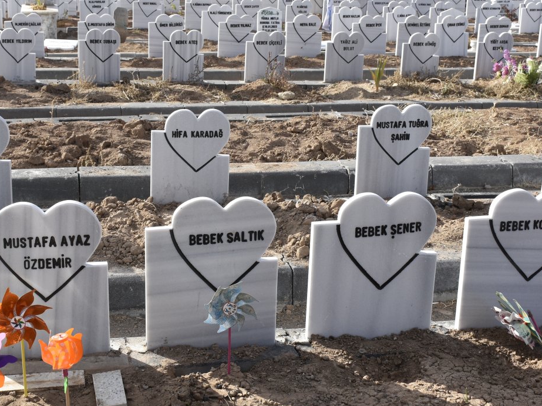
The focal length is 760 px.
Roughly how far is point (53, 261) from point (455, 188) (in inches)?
174

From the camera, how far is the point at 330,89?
11.5 meters

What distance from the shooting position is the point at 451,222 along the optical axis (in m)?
6.27

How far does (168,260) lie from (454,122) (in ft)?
19.4

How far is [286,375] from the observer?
3775 millimetres

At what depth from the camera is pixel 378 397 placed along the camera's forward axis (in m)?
3.61

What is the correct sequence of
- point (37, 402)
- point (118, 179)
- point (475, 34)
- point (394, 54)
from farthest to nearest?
point (475, 34), point (394, 54), point (118, 179), point (37, 402)

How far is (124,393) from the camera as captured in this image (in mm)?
3492

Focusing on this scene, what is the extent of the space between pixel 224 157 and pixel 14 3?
14.6 meters

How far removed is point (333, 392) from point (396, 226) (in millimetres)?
970

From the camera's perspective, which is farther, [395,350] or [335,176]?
[335,176]

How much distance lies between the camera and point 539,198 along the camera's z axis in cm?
429

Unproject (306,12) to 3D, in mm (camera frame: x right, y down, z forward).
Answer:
(818, -4442, 17591)

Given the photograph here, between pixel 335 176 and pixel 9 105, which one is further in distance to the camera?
pixel 9 105

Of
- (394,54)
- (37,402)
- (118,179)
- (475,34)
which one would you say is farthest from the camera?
(475,34)

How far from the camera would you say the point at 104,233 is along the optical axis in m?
5.66

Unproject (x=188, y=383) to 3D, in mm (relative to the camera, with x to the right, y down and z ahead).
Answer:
(-385, 843, 3571)

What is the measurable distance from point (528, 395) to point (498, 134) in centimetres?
569

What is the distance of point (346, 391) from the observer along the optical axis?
366 centimetres

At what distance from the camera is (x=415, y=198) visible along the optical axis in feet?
13.4

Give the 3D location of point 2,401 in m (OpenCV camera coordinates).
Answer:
(-1.22, 0.90, 3.41)

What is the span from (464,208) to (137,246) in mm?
2820

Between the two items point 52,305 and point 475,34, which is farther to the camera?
point 475,34
